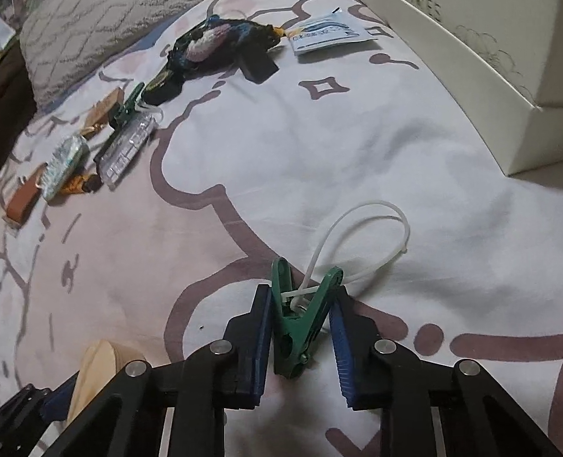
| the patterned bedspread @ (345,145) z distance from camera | 0.148 meters |
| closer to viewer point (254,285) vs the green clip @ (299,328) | The green clip @ (299,328) |
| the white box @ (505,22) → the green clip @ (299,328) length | 0.156 meters |
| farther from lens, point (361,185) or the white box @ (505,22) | Point (361,185) |
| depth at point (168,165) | 0.194 meters |
